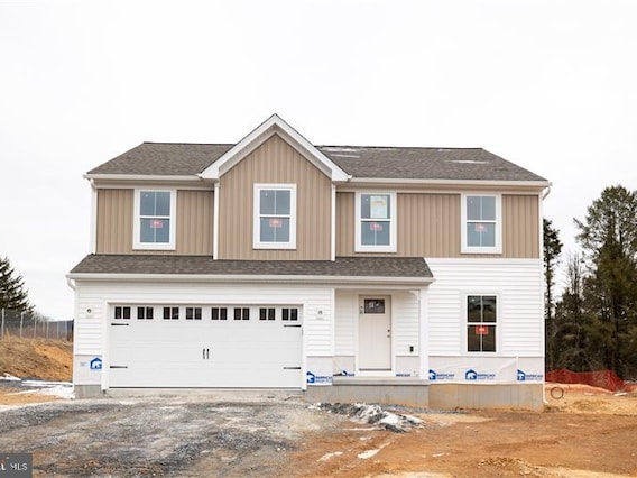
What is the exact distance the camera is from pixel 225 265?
65.9 ft

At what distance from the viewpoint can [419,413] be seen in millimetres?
17686

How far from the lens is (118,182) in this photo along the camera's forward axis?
20.9 metres

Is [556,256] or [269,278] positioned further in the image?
[556,256]

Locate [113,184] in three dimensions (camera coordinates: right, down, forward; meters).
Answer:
(-5.61, -1.49, 20.95)

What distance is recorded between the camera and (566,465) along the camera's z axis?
12078 millimetres

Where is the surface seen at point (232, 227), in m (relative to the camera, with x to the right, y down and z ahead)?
(-2.32, -0.32, 20.64)

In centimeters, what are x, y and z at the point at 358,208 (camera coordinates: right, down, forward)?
(111, -86, 2143)

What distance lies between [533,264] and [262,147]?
26.7ft

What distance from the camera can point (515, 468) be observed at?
11.2m

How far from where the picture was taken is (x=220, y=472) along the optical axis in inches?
418

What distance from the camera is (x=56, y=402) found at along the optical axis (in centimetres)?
1796

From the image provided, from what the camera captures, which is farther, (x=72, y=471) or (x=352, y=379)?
(x=352, y=379)

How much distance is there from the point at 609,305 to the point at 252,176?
1170 inches

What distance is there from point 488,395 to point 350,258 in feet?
17.4

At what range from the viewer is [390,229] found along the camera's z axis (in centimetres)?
2143

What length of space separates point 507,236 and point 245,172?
24.6 ft

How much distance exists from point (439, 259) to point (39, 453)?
41.5ft

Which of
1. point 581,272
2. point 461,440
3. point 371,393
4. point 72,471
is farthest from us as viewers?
point 581,272

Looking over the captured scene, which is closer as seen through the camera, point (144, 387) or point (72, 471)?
point (72, 471)

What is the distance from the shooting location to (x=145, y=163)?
21.9 metres

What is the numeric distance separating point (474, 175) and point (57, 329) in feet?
100

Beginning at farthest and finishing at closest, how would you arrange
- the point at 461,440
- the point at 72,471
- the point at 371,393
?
the point at 371,393, the point at 461,440, the point at 72,471
